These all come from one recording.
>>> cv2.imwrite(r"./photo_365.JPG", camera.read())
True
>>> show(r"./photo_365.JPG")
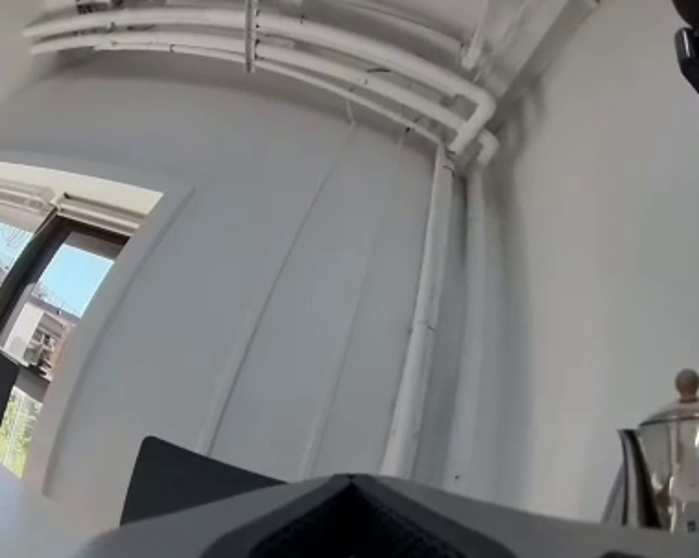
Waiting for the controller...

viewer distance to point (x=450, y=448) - 0.711 metres.
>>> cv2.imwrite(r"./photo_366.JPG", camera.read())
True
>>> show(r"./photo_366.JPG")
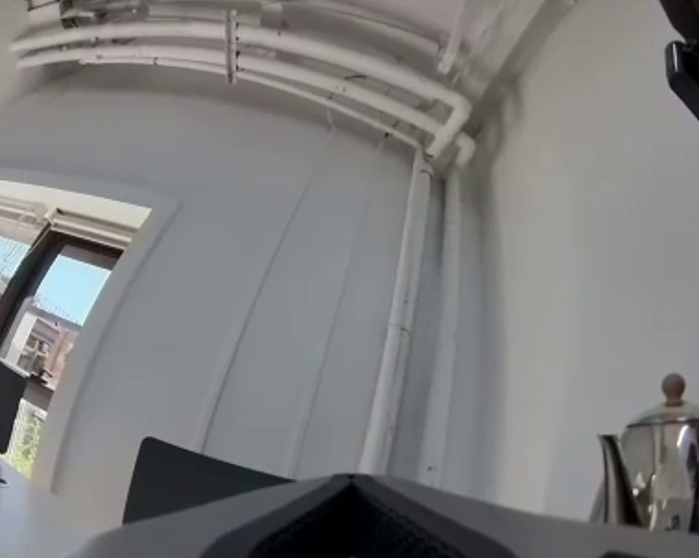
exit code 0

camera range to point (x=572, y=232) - 0.899 metres.
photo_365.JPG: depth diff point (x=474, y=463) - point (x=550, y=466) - 0.166 metres.
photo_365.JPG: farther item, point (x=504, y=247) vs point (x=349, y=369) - Point (x=504, y=247).
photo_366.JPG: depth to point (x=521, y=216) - 1.247 metres.
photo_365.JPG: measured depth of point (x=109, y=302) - 0.725 metres.
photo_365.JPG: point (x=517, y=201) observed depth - 1.449 metres.
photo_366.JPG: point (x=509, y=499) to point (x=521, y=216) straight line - 1.231 metres.
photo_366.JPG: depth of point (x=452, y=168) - 1.648 metres.
